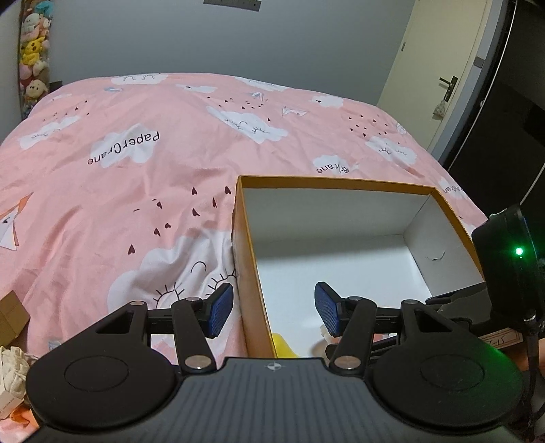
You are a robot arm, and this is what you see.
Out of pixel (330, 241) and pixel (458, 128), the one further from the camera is pixel (458, 128).
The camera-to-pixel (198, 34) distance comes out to 4.6 feet.
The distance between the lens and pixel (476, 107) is 4.6 feet.
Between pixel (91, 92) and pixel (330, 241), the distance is 3.1 feet.
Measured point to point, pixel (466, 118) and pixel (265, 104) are 5.9 feet apart.
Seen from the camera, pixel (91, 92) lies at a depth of 2.1 feet.
